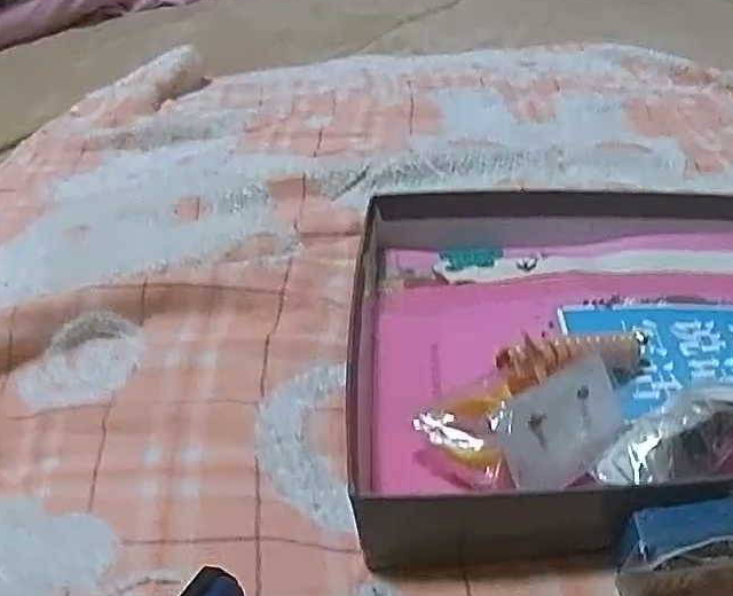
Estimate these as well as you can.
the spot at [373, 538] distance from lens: 0.230 m.
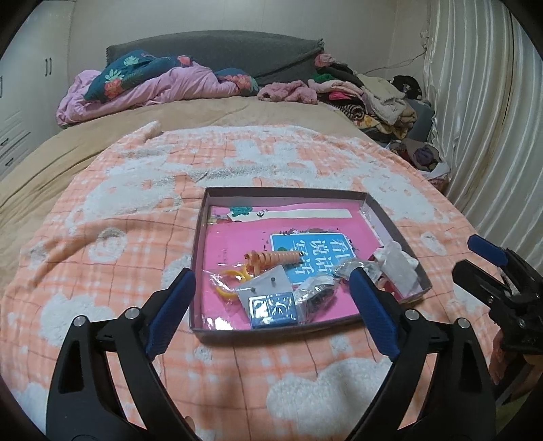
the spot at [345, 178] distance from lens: 0.492 m.
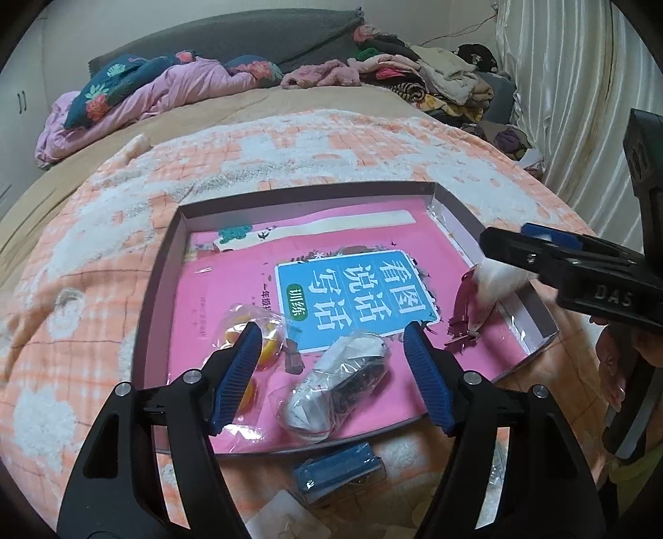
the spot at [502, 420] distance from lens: 0.057 m.
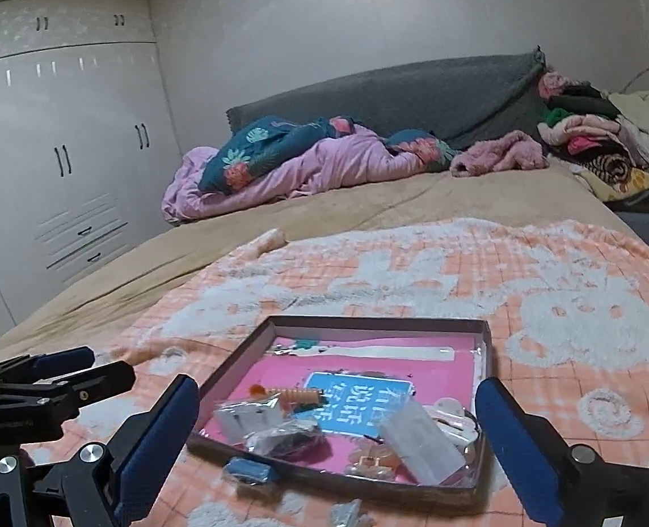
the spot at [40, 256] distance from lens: 1.709 m.
